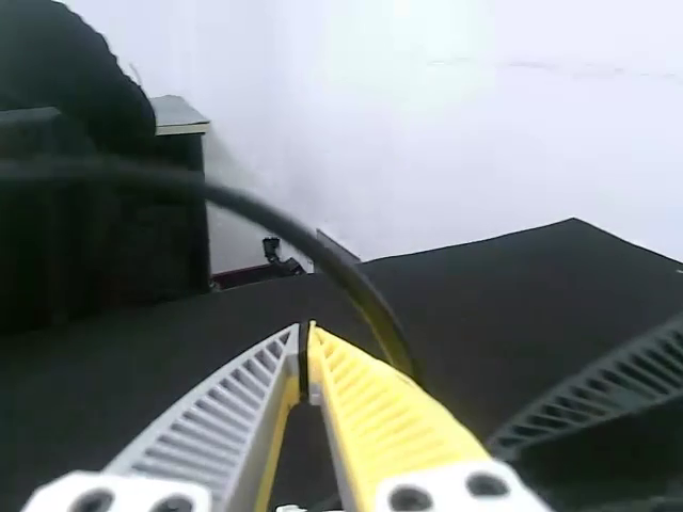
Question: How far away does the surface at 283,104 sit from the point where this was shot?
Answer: Roughly 1481 mm.

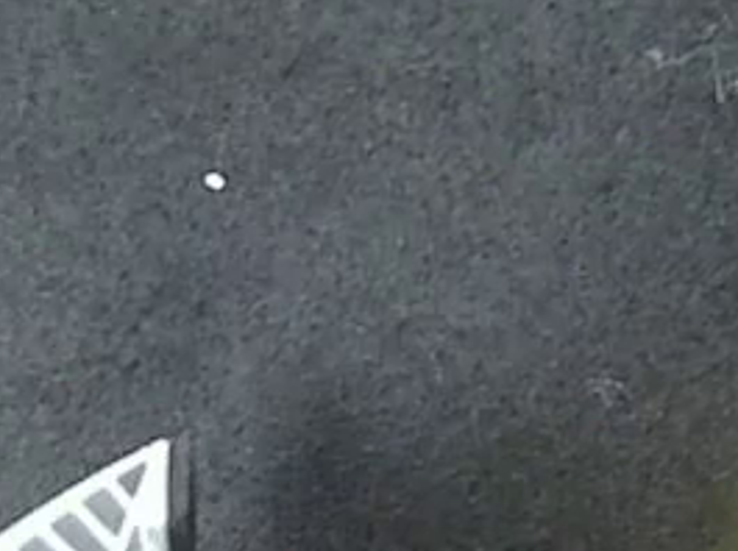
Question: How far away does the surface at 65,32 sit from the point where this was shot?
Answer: Roughly 139 mm.

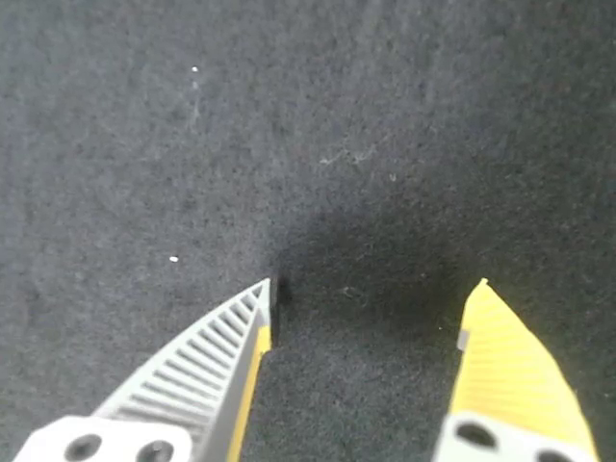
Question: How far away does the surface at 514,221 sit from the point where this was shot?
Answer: Roughly 117 mm.

